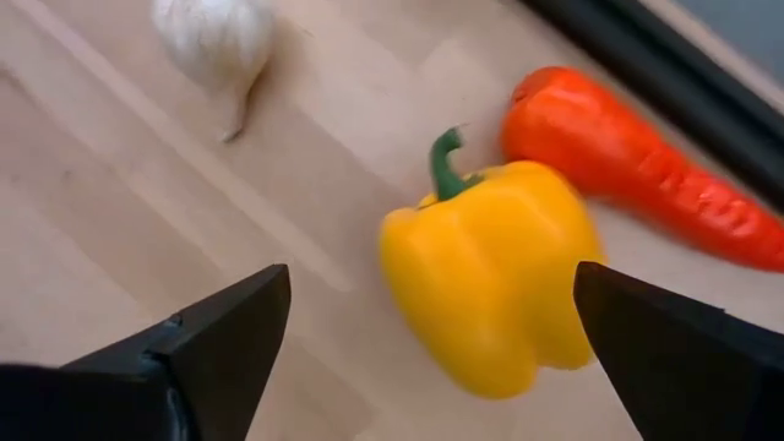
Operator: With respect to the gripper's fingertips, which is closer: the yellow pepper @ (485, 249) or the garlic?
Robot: The yellow pepper.
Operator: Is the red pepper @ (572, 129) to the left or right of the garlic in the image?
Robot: Right.
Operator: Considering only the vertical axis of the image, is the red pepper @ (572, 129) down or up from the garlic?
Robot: Down.
